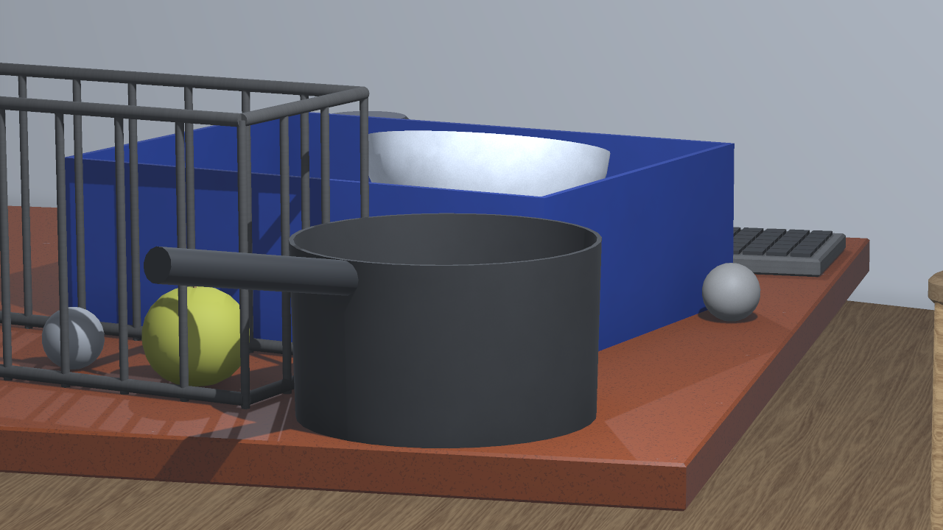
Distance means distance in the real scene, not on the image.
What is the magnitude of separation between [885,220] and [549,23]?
2.500 ft

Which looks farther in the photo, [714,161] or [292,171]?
[292,171]

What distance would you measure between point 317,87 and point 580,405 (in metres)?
0.328

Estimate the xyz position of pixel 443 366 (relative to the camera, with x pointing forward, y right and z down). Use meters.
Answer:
(2.125, -0.017, 0.062)

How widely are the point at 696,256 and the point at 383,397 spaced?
481mm

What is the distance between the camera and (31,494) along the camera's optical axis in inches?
186.83

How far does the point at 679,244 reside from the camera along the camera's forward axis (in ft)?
8.294

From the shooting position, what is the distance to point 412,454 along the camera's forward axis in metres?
2.134

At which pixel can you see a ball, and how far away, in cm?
[731, 291], 251.2 cm

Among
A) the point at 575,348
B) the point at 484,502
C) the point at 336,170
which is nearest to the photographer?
the point at 575,348

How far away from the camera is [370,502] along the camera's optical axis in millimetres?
4695

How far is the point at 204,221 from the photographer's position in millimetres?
2480

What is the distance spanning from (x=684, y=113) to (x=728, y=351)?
12.653 ft

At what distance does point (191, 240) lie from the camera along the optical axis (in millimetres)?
2435

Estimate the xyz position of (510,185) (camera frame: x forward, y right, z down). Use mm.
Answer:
(2475, 28, -57)

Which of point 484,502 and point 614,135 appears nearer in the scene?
point 614,135

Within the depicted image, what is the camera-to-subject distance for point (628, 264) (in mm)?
2457

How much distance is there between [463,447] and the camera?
2136 millimetres
